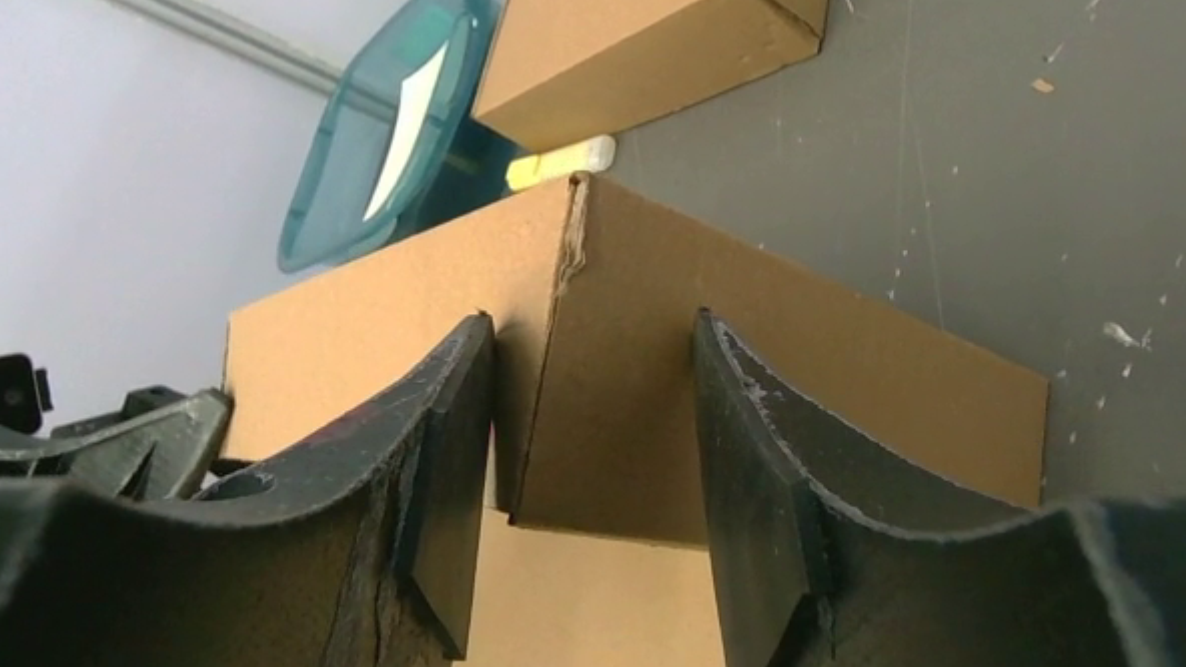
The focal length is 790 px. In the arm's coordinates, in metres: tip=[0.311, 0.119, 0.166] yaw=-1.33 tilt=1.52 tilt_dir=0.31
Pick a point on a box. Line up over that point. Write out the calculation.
Box: pixel (591, 277)
Going straight down, the gripper lands at: (601, 331)
Error right in the image: about 0.008 m
Error up in the image: about 0.006 m
Image right, in the arm's axes = (cos(yaw), sin(yaw)) = (cos(-1.33), sin(-1.33)) = (0.238, -0.971)
Image up, in the arm's axes = (-sin(yaw), cos(yaw)) = (0.971, 0.238)
Move = error right * image right + error up * image up = 0.008 * (0.238, -0.971) + 0.006 * (0.971, 0.238) = (0.008, -0.006) m
Target = tip + move = (0.311, 0.119) + (0.008, -0.006) = (0.319, 0.113) m
Distance to move = sqrt(0.008^2 + (-0.006)^2) = 0.010 m
Lined up already (within 0.02 m)? 0.010 < 0.02, so yes
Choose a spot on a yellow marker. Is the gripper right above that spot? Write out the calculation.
Yellow marker: pixel (591, 153)
Going straight down, the gripper lands at: (601, 331)
Error right in the image: about -0.200 m
Error up in the image: about 0.254 m
Image right, in the arm's axes = (cos(yaw), sin(yaw)) = (cos(-1.33), sin(-1.33)) = (0.238, -0.971)
Image up, in the arm's axes = (-sin(yaw), cos(yaw)) = (0.971, 0.238)
Move = error right * image right + error up * image up = -0.200 * (0.238, -0.971) + 0.254 * (0.971, 0.238) = (0.199, 0.255) m
Target = tip + move = (0.311, 0.119) + (0.199, 0.255) = (0.510, 0.374) m
Distance to move = sqrt(0.199^2 + 0.255^2) = 0.323 m
Lined up (within 0.02 m)? 0.323 >= 0.02, so no
